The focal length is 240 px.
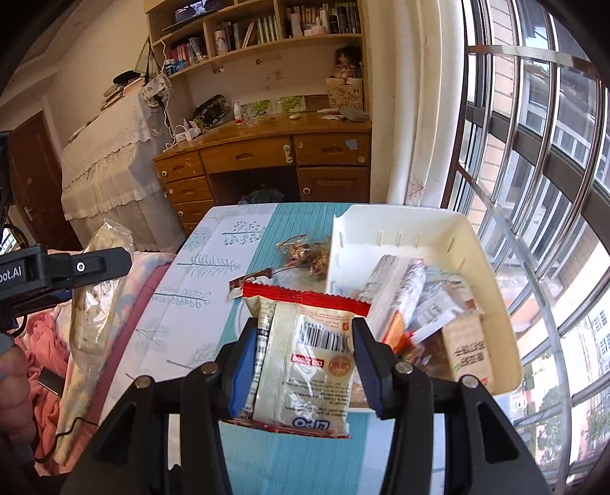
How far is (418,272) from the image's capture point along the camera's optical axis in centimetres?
25.9

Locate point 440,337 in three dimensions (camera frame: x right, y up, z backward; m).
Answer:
(0.163, -0.091, -0.240)

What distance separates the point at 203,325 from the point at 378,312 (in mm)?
283

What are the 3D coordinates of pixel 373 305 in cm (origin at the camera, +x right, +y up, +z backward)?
(7.3, -4.7, -24.4)

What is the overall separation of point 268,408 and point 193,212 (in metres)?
1.44

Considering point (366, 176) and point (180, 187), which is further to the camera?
point (180, 187)

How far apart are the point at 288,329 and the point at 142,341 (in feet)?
1.28

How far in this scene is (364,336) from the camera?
3.79 inches

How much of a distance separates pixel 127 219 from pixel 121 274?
163.9 cm

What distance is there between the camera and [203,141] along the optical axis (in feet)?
3.37

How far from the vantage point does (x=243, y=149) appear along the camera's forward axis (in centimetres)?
97.6

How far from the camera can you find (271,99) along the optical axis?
1.21m

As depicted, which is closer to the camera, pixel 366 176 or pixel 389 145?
pixel 389 145

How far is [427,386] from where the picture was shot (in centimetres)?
6.1

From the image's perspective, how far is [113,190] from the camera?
109.5cm

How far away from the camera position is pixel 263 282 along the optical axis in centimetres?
38.4

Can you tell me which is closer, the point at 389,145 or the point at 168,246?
the point at 389,145

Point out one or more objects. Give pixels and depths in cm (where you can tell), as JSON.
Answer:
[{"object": "barred window", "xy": [534, 171]}, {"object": "cream rectangular plastic bin", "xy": [492, 282], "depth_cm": 25.2}, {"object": "barcode", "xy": [323, 337], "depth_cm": 11.1}, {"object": "long silver packet", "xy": [397, 289], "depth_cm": 24.6}, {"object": "table", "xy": [214, 267], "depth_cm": 45.0}]
